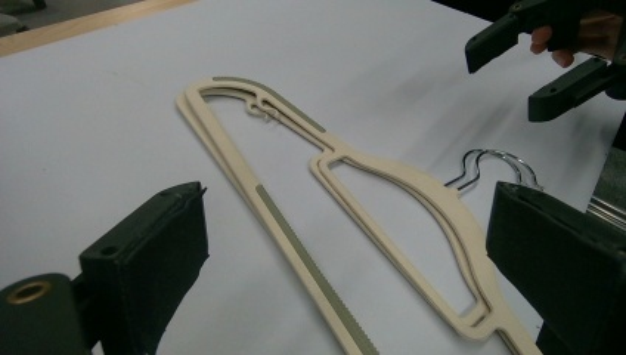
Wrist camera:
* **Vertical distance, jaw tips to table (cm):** 10
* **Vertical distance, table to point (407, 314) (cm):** 0
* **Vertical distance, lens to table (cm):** 19
